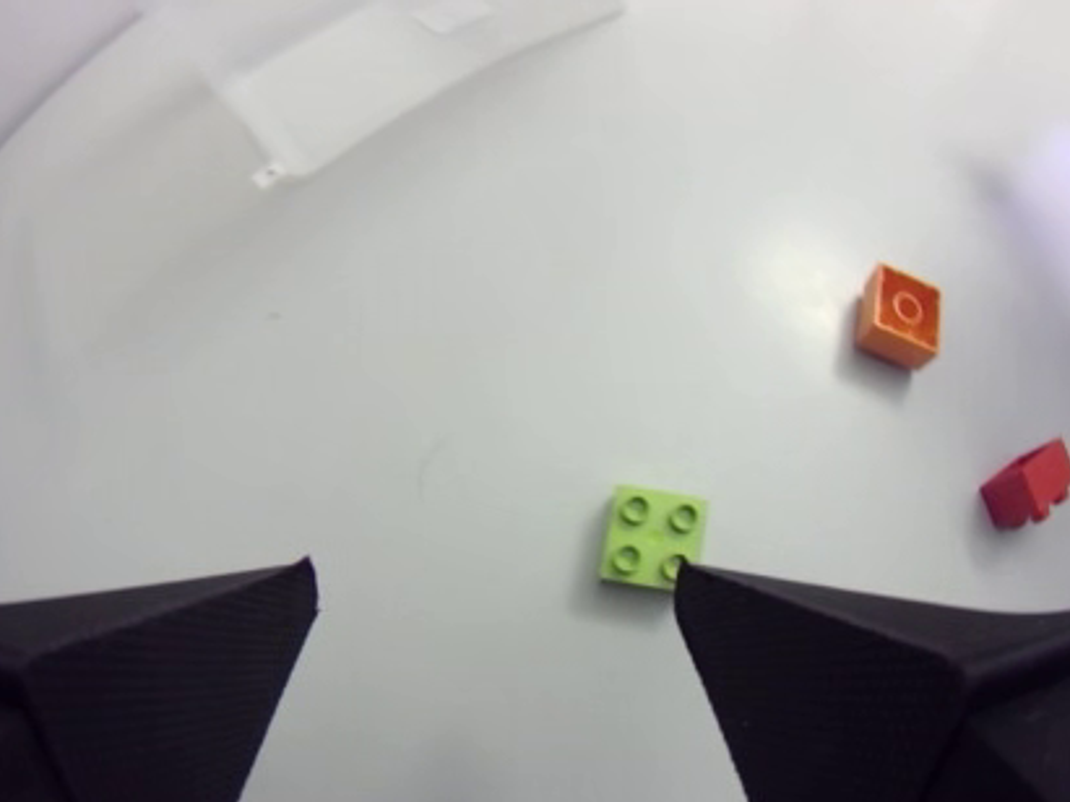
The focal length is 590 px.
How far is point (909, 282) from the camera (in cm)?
19.1
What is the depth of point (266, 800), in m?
0.19
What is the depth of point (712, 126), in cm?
24.9
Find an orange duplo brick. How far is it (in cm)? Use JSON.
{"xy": [896, 329], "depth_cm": 19.2}
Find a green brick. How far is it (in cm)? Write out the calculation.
Pixel: (654, 529)
Edge pixels: (645, 587), (661, 492)
Size in pixels = sqrt((661 - 645)^2 + (587 - 492)^2) = 96 px
Real size: about 3.1 cm
Depth = focal length * real size / size in pixels = 590 * 3.1 / 96 = 19.1 cm
